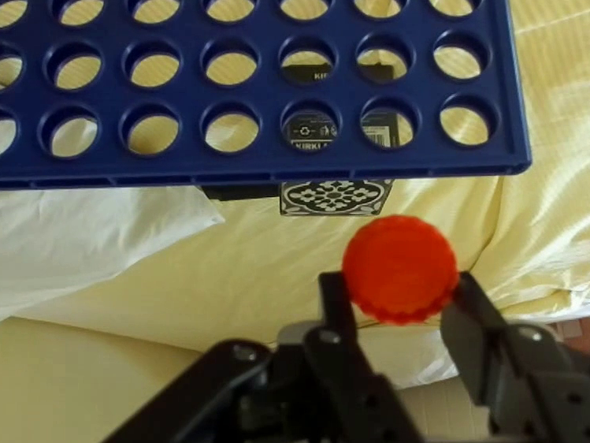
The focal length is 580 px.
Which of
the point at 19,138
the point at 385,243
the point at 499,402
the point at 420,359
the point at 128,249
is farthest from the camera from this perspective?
the point at 420,359

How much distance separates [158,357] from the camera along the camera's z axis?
1740 millimetres

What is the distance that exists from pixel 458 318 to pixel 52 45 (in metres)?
0.219

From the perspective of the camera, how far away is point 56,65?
271mm

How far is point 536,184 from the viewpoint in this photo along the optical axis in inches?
29.73

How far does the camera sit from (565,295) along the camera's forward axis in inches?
49.44

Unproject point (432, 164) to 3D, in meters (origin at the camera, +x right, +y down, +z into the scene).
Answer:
(0.060, -0.025, 0.250)

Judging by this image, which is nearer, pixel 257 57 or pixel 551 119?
pixel 257 57

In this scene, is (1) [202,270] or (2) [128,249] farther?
(1) [202,270]

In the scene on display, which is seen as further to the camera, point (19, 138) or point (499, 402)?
point (19, 138)

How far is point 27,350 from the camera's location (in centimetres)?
144.0

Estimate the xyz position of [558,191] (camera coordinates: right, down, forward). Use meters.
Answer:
(0.353, -0.039, 0.776)

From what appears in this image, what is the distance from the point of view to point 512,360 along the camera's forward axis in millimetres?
116

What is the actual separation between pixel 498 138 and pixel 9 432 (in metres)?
1.440

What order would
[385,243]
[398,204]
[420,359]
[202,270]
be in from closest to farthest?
[385,243] → [398,204] → [202,270] → [420,359]

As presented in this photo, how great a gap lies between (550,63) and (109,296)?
101.7 cm

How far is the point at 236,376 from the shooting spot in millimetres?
110

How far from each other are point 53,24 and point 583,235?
2.928 feet

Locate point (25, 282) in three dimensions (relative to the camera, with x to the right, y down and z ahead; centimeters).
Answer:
(-28.0, 6.4, 60.0)

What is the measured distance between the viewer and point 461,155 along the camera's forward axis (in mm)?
251

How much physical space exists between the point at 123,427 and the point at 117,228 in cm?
53.5

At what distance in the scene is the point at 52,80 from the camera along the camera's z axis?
26.9 centimetres

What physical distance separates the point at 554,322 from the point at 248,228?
1054 millimetres
